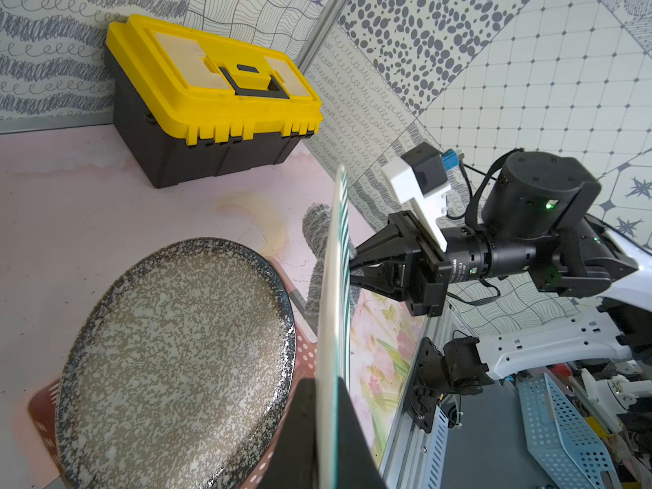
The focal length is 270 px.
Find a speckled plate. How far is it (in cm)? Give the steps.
Position in the image: (179, 356)
Opposite edges: (66, 363), (294, 363)
Span in the image = 294 - 66 = 228 px
Real span: about 26.5 cm
Depth = focal length * real span / span in the image = 270 * 26.5 / 228 = 31.4 cm
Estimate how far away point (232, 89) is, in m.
0.41
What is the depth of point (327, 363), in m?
0.08
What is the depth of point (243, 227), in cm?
52.3
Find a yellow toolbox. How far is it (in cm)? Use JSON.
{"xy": [209, 85], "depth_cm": 38.5}
